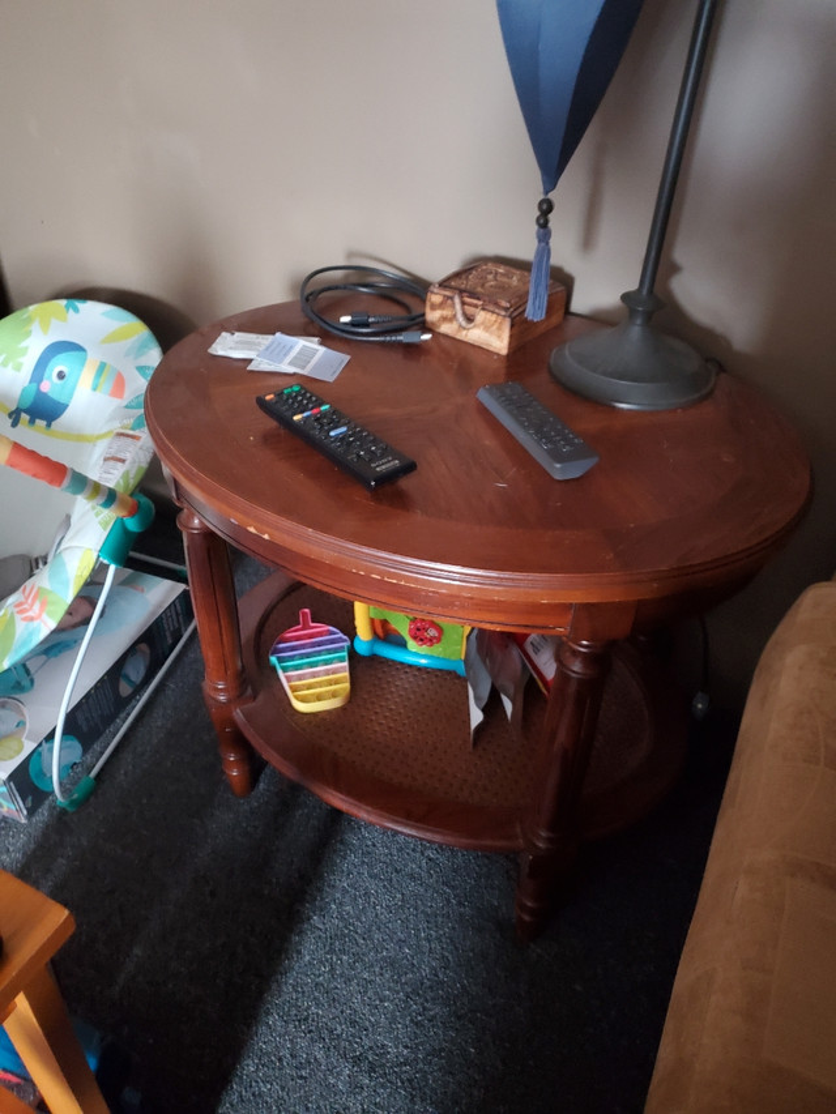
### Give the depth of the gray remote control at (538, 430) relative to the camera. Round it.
roughly 100 centimeters

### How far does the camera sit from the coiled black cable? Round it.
roughly 121 centimeters

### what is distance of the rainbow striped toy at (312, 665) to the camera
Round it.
roughly 132 centimeters

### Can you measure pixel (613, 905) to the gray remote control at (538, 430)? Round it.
roughly 63 centimeters

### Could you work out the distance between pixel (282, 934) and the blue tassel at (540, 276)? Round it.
roughly 82 centimeters

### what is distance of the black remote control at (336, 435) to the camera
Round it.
roughly 100 centimeters

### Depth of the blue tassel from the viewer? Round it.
roughly 108 centimeters

